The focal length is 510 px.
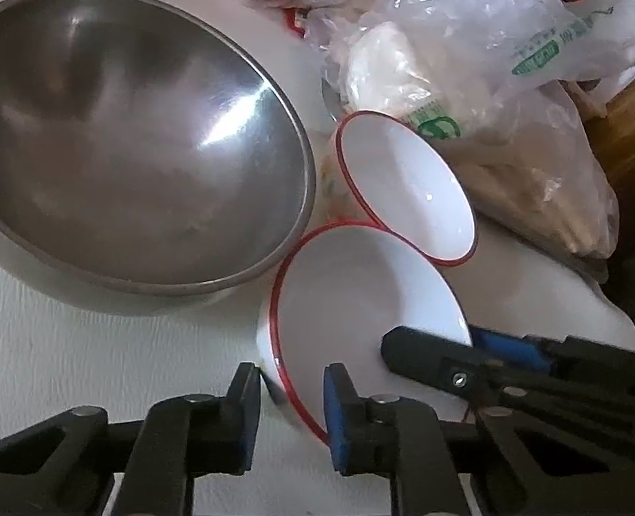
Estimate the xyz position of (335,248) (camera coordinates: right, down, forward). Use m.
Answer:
(0.006, -0.004, 0.184)

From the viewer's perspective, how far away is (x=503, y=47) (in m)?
0.261

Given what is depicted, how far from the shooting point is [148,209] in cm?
15.9

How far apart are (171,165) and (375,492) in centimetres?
14.2

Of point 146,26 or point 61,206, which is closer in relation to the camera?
point 61,206

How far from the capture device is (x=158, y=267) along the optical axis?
14.4cm

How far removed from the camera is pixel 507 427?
8.7cm

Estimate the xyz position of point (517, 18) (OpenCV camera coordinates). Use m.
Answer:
(0.121, -0.142, 0.268)

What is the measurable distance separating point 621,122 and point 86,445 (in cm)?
55.0

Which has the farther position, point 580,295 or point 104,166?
point 580,295

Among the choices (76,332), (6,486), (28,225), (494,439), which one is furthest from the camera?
(76,332)

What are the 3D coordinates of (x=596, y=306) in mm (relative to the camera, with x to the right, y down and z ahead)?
(232, 40, 382)

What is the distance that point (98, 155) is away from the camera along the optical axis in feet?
0.515

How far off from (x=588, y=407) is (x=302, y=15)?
308 millimetres

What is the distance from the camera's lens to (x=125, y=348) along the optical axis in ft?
0.510

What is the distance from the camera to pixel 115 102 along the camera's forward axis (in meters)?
0.163

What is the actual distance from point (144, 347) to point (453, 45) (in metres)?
0.224

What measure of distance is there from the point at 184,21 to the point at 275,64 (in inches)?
5.18

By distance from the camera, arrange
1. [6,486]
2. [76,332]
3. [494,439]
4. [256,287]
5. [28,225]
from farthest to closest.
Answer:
1. [256,287]
2. [76,332]
3. [28,225]
4. [494,439]
5. [6,486]

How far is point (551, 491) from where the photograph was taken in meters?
0.064

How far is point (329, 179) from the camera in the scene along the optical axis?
0.219 metres

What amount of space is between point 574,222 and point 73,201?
1.113 feet
